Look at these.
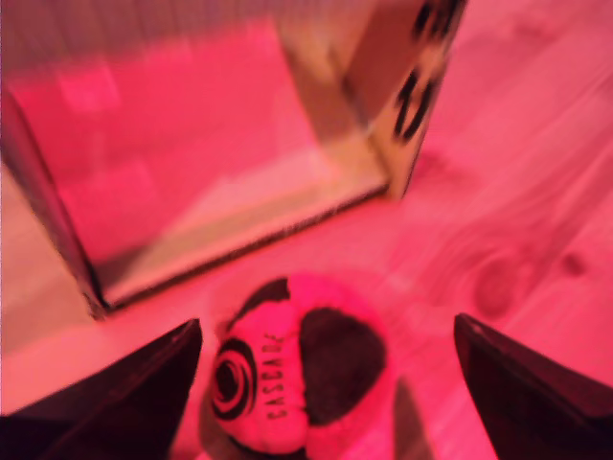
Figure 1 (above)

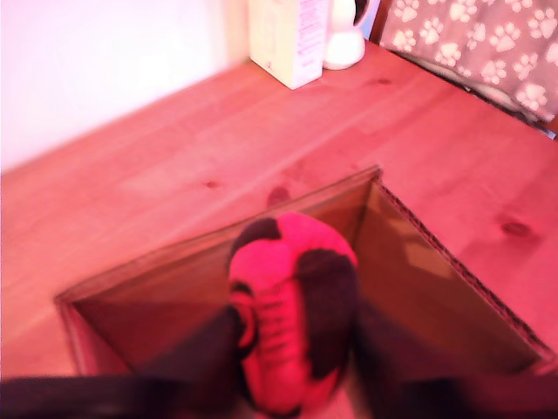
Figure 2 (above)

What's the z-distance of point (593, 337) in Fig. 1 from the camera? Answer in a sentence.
Point (593, 337) in Fig. 1 sits 17.1 centimetres from the camera.
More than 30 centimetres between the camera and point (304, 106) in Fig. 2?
yes
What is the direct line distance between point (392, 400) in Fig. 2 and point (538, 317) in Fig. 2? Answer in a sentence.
The 3D distance between point (392, 400) in Fig. 2 and point (538, 317) in Fig. 2 comes to 31.0 centimetres.
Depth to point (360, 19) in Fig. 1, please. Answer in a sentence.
Point (360, 19) in Fig. 1 sits 17.5 centimetres from the camera.
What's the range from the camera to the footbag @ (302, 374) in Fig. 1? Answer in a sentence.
The camera's distance to the footbag @ (302, 374) in Fig. 1 comes out to 11.6 centimetres.
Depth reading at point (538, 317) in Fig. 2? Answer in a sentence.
The camera is separated from point (538, 317) in Fig. 2 by 32.1 centimetres.
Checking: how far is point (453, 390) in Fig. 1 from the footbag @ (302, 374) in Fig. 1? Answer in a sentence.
distance from point (453, 390) in Fig. 1 to the footbag @ (302, 374) in Fig. 1 is roughly 6.8 centimetres
